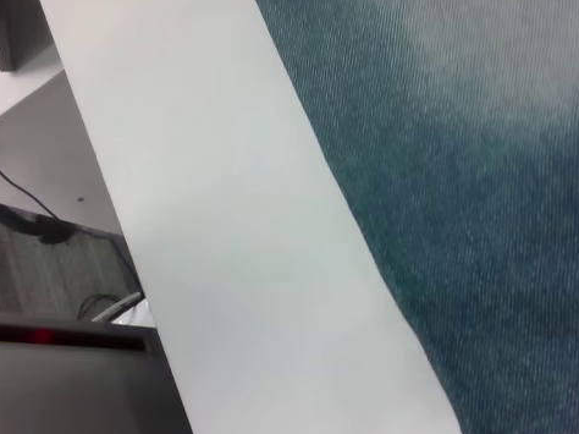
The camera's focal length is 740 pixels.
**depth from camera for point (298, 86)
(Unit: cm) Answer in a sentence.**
From where the picture was taken, point (298, 86) is about 26.2 cm away.

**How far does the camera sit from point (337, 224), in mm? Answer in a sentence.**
The range from the camera to point (337, 224) is 250 mm.

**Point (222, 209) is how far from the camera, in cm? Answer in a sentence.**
The camera sees point (222, 209) at a depth of 27.6 cm.

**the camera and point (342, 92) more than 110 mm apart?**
yes

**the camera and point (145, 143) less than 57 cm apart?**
yes

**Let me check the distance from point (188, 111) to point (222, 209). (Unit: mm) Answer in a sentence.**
The real-world distance between point (188, 111) and point (222, 209) is approximately 45 mm.

